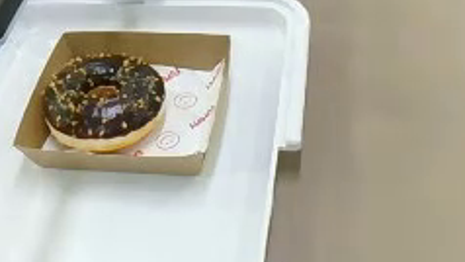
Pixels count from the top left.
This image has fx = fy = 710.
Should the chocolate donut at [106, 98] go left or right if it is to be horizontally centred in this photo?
Right
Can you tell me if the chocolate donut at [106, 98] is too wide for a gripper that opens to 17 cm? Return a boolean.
False
